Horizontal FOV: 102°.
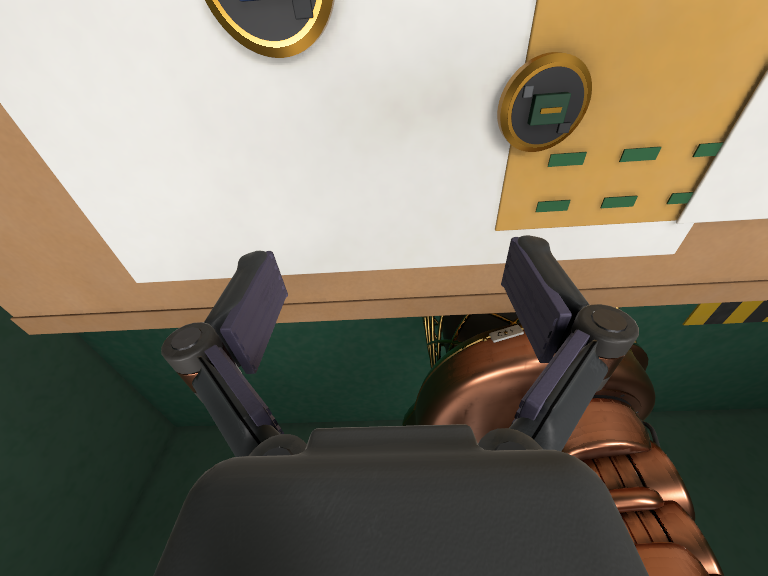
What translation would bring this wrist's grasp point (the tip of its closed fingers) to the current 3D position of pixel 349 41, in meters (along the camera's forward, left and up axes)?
(0.121, 0.031, 0.192)

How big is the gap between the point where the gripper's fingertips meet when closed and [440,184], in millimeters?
230

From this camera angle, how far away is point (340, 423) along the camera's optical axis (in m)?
2.17

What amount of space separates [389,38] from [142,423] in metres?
2.50

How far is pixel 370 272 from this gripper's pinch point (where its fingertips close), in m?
0.28

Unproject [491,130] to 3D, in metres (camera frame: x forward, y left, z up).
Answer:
(0.300, -0.103, 0.150)

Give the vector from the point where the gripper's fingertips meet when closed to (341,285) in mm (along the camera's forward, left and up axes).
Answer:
(295, 61, -6)

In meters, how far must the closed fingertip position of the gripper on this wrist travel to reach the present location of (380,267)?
0.27

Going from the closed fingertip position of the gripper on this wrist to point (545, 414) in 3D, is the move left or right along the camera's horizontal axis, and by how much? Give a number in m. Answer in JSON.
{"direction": "right", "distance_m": 0.035}

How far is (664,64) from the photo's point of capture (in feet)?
0.87

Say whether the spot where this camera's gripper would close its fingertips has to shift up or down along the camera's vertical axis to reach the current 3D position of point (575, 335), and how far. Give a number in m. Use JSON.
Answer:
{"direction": "down", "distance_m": 0.022}

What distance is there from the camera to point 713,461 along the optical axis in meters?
1.84

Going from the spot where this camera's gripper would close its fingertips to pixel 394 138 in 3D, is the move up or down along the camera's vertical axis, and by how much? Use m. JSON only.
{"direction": "up", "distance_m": 0.136}

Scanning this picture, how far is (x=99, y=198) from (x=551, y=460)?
18.43 inches

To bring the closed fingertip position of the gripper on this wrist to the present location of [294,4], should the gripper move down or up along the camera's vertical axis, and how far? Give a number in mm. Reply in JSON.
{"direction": "up", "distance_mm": 197}

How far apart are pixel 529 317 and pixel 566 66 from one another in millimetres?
255

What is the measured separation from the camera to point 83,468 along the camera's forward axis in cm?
158.8

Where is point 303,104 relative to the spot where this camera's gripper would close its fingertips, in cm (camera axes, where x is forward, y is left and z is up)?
(15.1, 7.6, 15.8)

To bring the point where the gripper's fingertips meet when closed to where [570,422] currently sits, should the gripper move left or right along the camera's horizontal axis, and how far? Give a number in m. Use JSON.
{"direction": "right", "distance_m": 0.042}

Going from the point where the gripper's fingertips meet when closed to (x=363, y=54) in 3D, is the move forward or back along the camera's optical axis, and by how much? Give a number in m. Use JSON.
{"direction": "forward", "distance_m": 0.127}
